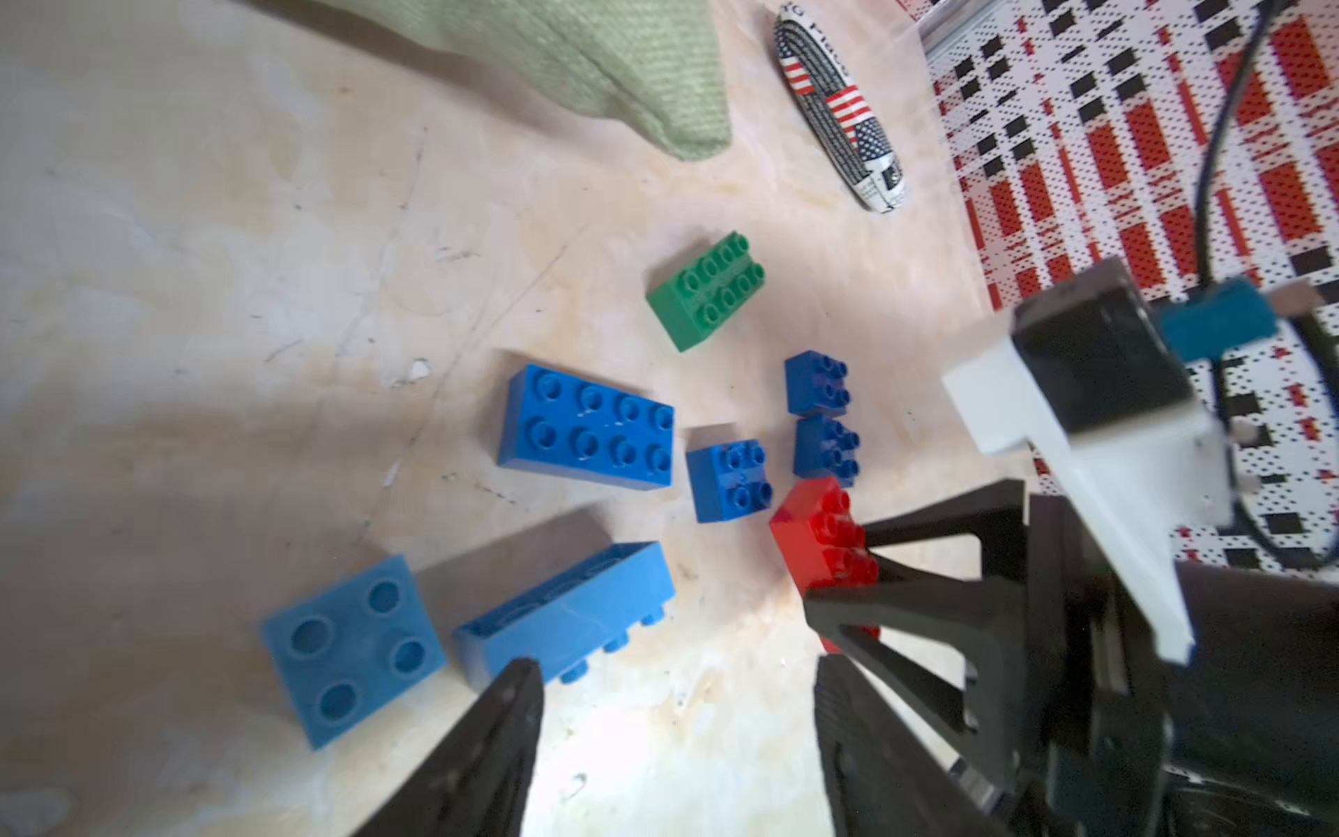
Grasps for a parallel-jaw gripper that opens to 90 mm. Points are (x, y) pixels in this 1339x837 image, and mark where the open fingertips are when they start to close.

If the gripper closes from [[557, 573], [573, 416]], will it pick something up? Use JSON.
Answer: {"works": false, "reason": "finger_hits_object"}

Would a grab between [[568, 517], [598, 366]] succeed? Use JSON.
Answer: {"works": true}

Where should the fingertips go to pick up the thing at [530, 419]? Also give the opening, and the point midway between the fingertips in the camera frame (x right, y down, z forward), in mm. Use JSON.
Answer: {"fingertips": [[580, 509], [594, 370]], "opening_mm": 53, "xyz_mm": [-35, 8, 186]}

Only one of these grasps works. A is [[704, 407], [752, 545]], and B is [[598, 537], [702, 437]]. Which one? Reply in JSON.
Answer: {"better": "A", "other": "finger_hits_object"}

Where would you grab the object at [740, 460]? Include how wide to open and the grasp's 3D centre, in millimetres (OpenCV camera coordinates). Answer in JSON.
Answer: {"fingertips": [[711, 420], [746, 536]], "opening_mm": 55, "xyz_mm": [26, 29, 228]}

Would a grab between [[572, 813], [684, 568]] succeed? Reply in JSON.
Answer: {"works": false, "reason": "slips"}

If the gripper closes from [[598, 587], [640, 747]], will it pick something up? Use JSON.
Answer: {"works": false, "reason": "finger_hits_object"}

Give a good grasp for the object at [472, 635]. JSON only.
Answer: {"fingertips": [[538, 548], [583, 686]]}

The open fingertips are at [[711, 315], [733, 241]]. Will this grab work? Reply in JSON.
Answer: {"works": false, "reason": "finger_hits_object"}

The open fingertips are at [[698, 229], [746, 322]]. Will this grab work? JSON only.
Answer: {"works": true}

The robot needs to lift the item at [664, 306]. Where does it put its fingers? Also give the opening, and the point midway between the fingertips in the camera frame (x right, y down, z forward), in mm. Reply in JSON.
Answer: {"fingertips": [[675, 245], [731, 338]], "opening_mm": 53, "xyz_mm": [15, -59, 244]}

